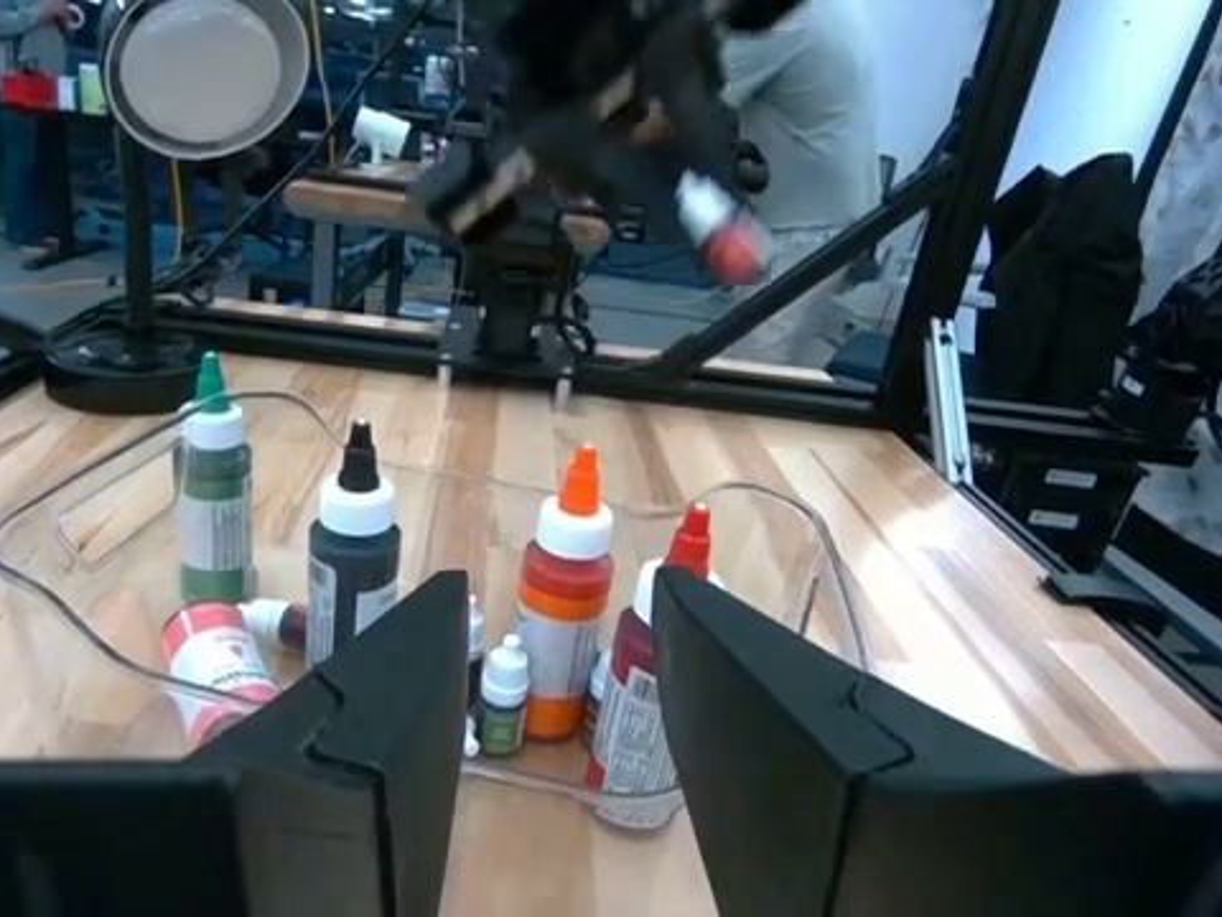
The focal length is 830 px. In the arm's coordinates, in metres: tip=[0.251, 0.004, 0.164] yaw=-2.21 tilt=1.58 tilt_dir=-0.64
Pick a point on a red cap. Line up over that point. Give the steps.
Red cap: at (691, 538)
Going straight down, the gripper lands: below the picture
Error right in the picture: about 0.059 m
Error up in the picture: about 0.146 m
Picture right, in the arm's axes = (cos(yaw), sin(yaw)) = (cos(-2.21), sin(-2.21)) = (-0.597, -0.803)
Picture up, in the arm's axes = (-sin(yaw), cos(yaw)) = (0.803, -0.597)
Move = error right * picture right + error up * picture up = 0.059 * (-0.597, -0.803) + 0.146 * (0.803, -0.597) = (0.082, -0.135) m
Target = tip + move = (0.251, 0.004) + (0.082, -0.135) = (0.333, -0.131) m
Length of the move = sqrt(0.082^2 + (-0.135)^2) = 0.158 m
Lined up to begin with (within 0.02 m)? 0.158 >= 0.02, so no
